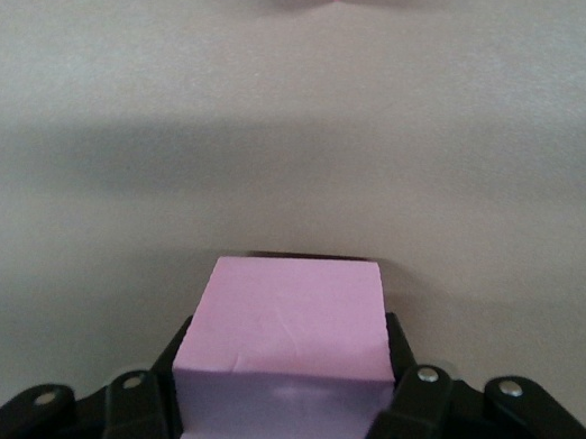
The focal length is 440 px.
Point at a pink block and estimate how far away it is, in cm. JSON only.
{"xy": [282, 359], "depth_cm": 11.3}
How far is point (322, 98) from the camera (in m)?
0.168
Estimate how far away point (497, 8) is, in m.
0.157
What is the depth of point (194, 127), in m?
0.176
